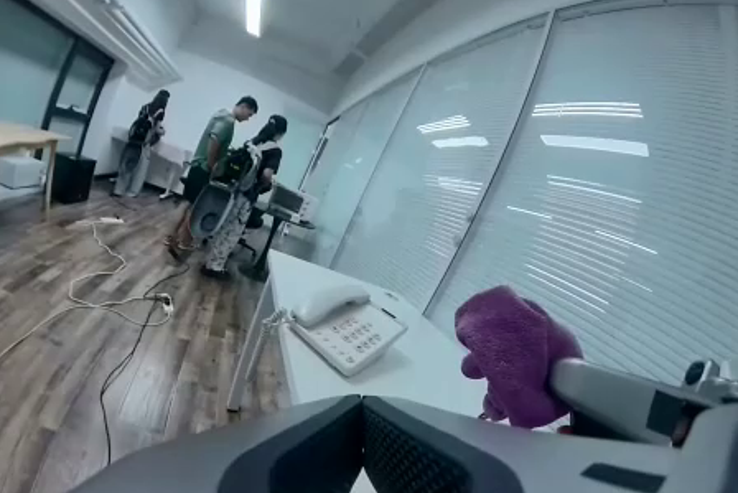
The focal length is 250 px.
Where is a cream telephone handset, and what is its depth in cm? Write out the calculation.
Location: (338, 320)
Endpoints: (314, 296), (379, 356)
Size in pixels = sqrt((379 - 314)**2 + (356 - 296)**2) = 88 px
Physical size ~ 16.5 cm
Distance from the camera = focal length * physical size / size in pixels = 250 * 16.5 / 88 = 46.9 cm
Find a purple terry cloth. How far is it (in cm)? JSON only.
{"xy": [514, 342], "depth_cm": 12.3}
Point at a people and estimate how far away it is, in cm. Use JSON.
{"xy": [149, 127], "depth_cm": 230.0}
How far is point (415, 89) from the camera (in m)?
1.70
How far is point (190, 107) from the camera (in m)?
3.33
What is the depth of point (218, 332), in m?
1.48
